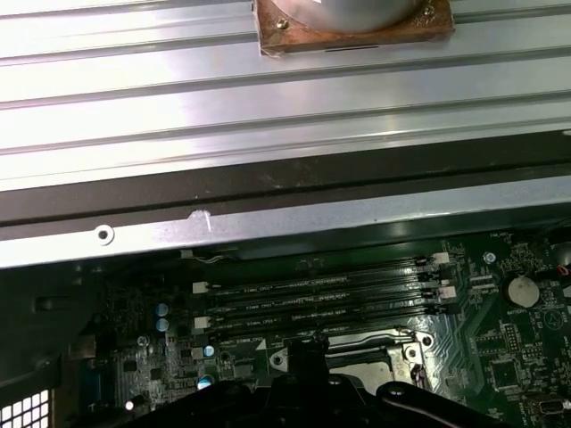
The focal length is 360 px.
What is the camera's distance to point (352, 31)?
28.0 cm

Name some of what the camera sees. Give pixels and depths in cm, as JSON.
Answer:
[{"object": "cpu", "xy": [360, 365], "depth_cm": 21.4}, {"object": "copper-based block", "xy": [353, 27], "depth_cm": 27.7}]

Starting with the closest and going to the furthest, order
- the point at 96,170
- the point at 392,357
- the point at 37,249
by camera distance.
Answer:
the point at 37,249
the point at 392,357
the point at 96,170

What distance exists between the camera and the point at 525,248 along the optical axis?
23.6 centimetres

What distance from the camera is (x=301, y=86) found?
281 millimetres

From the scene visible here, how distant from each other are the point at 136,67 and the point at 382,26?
0.655 feet

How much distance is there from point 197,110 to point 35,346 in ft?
0.631

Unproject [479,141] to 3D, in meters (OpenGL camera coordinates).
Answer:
(0.049, 0.020, -0.088)

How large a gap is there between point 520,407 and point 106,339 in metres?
0.258

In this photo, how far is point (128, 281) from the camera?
0.753 ft

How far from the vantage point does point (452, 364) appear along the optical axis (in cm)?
22.1

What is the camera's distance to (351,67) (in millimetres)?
286

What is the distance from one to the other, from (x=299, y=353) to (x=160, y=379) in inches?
5.05

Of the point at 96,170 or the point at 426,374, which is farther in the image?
the point at 96,170

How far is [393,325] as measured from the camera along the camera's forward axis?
224 millimetres

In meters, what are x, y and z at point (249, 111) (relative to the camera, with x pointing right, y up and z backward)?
(-0.027, 0.084, -0.275)

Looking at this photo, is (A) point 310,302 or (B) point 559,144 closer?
(B) point 559,144

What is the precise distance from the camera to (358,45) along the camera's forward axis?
0.289 m
